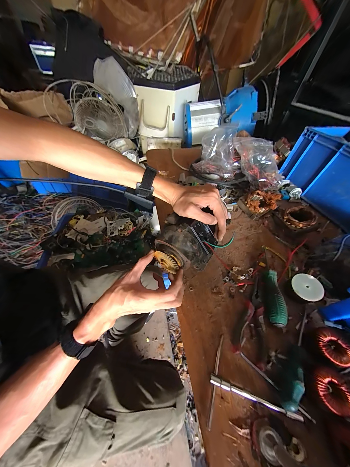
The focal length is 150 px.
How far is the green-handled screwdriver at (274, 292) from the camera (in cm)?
32.8
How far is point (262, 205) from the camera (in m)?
0.44
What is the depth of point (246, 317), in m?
0.28
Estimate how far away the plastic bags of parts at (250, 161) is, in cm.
57.4
